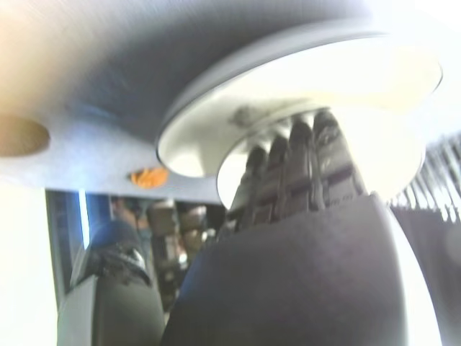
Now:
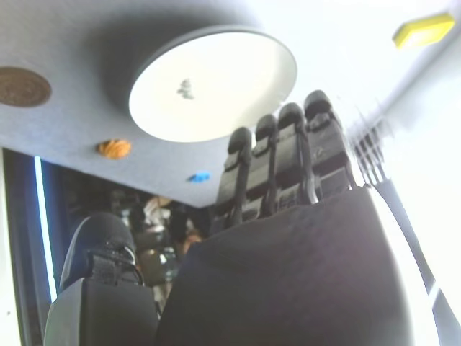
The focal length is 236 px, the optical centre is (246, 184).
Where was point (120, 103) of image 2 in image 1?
[149, 138]
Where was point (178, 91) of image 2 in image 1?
[230, 121]
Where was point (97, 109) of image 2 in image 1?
[121, 145]
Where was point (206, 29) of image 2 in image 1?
[290, 45]
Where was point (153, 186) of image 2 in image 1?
[196, 197]
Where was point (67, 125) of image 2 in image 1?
[87, 162]
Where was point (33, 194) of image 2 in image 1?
[76, 200]
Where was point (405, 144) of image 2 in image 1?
out of view
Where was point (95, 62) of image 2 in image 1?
[104, 96]
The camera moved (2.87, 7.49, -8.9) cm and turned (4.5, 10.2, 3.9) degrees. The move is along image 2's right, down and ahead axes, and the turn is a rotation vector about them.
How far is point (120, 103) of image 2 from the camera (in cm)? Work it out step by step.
Match in image 1: (149, 138)
Lens distortion: small
With the camera's turn undone = (149, 138) rotated by (-4.5, -10.2, -3.9) degrees = (94, 162)
Disparity in y = 162 − 103 = 59 px
Pixels from centre = 162 − 184 = -22 px
Depth = (focal length × move down − pixels from centre × move ahead) / disparity = (236 × 7.49 − (-22) × (-8.9)) / 59 = (1767.64 − 195.8) / 59 = 1571.84 / 59 = 26.6 cm
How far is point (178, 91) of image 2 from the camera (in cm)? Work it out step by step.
Match in image 1: (230, 121)
Lens distortion: small
With the camera's turn undone = (230, 121) rotated by (-4.5, -10.2, -3.9) degrees = (184, 142)
Disparity in y = 142 − 91 = 51 px
Pixels from centre = 142 − 184 = -42 px
Depth = (focal length × move down − pixels from centre × move ahead) / disparity = (236 × 7.49 − (-42) × (-8.9)) / 51 = (1767.64 − 373.8) / 51 = 1393.84 / 51 = 27.3 cm
